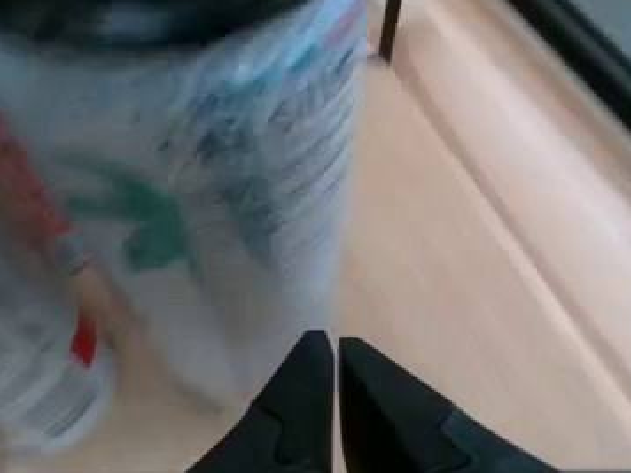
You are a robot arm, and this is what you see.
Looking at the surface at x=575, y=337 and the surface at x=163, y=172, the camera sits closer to the surface at x=163, y=172.
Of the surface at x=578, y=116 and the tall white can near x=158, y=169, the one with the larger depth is the surface at x=578, y=116.
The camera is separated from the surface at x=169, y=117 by 8.0 cm.
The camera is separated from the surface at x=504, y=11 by 36.7 cm.
